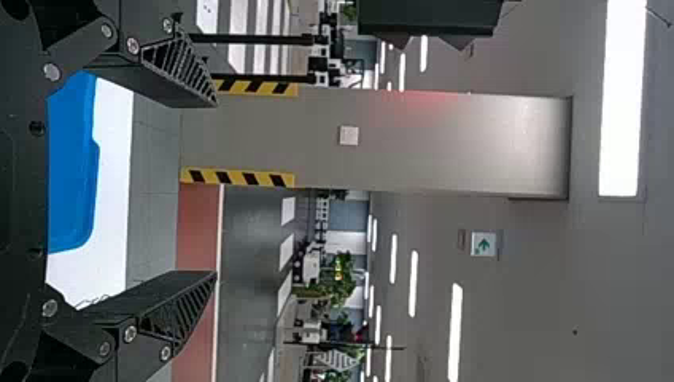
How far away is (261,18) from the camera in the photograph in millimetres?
4029

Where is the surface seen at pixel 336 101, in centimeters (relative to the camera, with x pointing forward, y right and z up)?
(229.3, -1.1, 58.7)

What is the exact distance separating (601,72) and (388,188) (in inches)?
57.33

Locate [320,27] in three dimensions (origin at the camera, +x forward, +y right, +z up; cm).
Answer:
(633.4, -32.3, 298.1)

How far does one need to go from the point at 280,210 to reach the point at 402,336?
3.24 metres

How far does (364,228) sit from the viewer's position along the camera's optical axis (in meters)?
7.36

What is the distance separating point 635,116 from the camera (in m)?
1.80

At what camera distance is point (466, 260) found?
12.674ft

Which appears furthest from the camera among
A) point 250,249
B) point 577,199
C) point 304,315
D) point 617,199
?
point 304,315

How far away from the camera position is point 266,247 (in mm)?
4624

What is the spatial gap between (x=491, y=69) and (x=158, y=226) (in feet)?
10.94

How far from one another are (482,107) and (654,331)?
1508mm

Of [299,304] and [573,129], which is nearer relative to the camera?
[573,129]

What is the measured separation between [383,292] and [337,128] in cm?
533.1

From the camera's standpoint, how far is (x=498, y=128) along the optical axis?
2.29 meters

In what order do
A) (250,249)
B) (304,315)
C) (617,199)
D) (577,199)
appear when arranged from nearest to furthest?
(617,199) < (577,199) < (250,249) < (304,315)

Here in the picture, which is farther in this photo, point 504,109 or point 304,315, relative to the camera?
point 304,315

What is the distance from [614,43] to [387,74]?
17.950 feet

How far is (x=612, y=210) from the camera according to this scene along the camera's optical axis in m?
1.93

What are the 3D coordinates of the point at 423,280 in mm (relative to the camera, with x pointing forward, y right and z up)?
(5416, 1352, -1446)

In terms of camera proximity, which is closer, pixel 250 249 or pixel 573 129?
pixel 573 129

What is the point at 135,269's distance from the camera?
1.84m

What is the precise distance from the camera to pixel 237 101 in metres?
2.28
